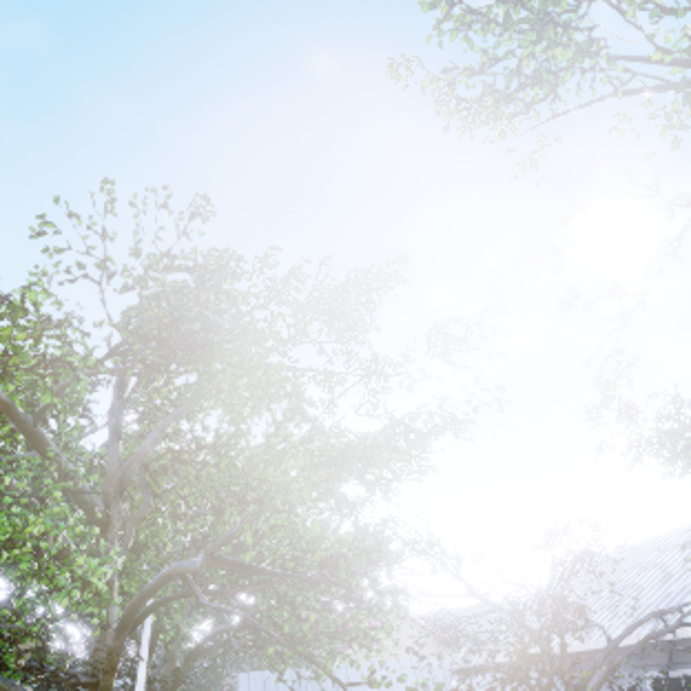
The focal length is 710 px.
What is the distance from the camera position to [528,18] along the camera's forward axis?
29.1 feet

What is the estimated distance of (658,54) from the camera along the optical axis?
18.9 ft

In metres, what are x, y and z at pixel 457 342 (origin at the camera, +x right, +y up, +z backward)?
(1.26, 0.05, -7.46)

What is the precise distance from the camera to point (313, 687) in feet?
84.3

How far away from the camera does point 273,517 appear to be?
726 centimetres

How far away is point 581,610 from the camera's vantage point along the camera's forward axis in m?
14.2

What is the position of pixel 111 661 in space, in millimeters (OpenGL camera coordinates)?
(-3544, -5067, -12740)

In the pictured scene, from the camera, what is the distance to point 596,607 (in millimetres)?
19871

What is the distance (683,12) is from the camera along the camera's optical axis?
237 inches

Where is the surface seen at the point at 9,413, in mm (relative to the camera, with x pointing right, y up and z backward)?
(-5128, -1028, -12765)

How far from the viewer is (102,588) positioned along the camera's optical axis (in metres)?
10.3

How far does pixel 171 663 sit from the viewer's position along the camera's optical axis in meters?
29.4
